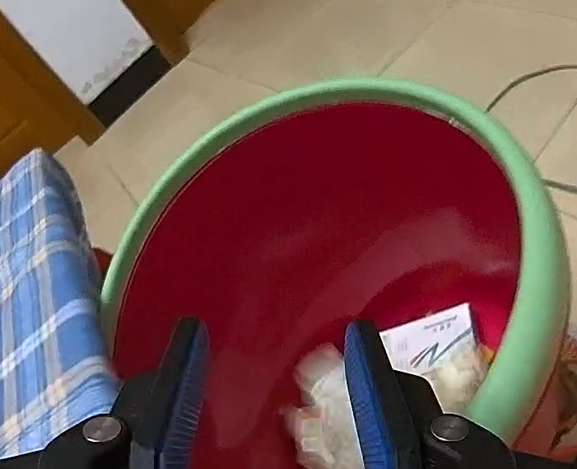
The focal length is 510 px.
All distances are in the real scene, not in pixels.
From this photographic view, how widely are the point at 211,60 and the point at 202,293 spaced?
1.587 meters

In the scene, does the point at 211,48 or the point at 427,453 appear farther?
the point at 211,48

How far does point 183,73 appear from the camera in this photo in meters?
1.809

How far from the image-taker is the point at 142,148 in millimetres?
1598

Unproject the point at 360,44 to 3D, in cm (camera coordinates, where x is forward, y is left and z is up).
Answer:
(133.0, -20.0, 52.1)

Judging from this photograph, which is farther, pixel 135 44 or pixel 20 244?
pixel 135 44

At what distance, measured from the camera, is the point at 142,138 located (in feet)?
5.398

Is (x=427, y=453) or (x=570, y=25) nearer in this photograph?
(x=427, y=453)

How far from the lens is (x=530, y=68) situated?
0.952 meters

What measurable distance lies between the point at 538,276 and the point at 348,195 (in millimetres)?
186

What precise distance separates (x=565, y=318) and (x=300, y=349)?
27.2 cm

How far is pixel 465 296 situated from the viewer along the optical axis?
38.6cm

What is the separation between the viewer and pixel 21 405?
0.225 m

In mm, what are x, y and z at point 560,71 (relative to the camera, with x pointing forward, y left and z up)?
(903, -563, 327)

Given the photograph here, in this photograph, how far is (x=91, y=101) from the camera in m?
1.789

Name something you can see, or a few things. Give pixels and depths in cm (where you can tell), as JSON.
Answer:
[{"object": "bin", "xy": [332, 214], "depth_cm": 33.9}, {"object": "crumpled white paper", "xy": [328, 420]}]

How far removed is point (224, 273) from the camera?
0.339 meters

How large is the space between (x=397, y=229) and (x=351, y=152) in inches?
3.08
